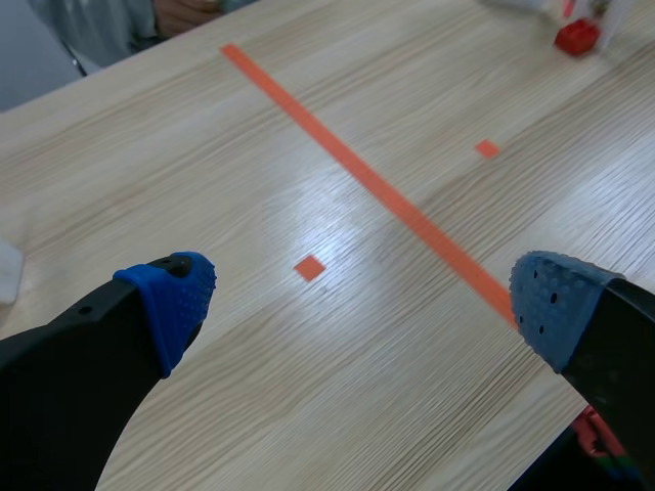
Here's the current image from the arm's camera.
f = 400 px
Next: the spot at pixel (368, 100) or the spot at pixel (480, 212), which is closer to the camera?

The spot at pixel (480, 212).

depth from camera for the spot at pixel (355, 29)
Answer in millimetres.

516 mm.

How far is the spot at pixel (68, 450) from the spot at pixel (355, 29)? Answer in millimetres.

558 mm.

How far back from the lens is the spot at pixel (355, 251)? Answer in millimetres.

349 mm.

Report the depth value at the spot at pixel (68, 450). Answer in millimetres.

69 mm.

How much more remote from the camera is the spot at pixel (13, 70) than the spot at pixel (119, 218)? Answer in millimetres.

395 mm.

